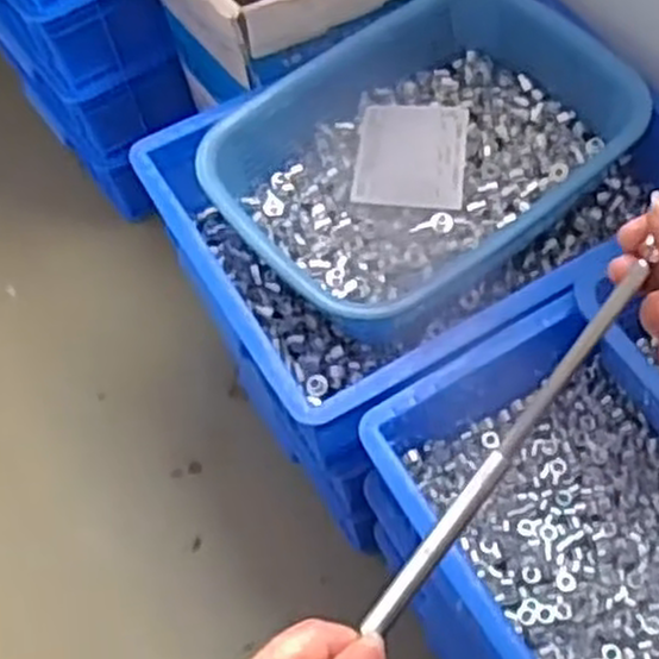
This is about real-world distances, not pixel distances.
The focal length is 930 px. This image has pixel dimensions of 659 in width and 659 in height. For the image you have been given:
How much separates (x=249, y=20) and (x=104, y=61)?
0.265 meters

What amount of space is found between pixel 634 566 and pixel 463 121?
0.393 m

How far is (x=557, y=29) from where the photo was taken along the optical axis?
0.793m

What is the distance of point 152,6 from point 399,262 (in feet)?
1.330

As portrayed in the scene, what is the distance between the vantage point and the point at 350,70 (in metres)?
0.838

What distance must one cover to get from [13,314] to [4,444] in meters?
0.158

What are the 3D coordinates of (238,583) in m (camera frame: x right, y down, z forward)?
(-0.085, 0.242, 0.917)

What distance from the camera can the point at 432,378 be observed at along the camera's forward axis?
652 mm

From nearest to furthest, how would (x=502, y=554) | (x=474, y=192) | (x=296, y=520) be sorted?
(x=502, y=554)
(x=474, y=192)
(x=296, y=520)

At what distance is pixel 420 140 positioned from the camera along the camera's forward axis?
2.575ft

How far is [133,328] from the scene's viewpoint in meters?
1.084

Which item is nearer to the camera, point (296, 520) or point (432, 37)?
point (432, 37)

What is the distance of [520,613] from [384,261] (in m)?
0.283

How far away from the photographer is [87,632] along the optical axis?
36.43 inches

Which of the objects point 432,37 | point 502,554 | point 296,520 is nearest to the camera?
point 502,554

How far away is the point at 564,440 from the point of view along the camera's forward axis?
2.348ft

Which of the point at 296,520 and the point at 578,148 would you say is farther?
the point at 296,520

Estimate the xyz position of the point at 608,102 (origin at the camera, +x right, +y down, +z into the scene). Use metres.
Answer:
(0.243, -0.197, 0.784)

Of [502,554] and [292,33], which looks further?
[292,33]

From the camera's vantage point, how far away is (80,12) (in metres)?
0.915

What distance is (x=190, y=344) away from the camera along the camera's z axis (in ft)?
3.470

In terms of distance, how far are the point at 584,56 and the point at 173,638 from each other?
64.9 centimetres

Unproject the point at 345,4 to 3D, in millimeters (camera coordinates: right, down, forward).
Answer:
(14, -278, 787)
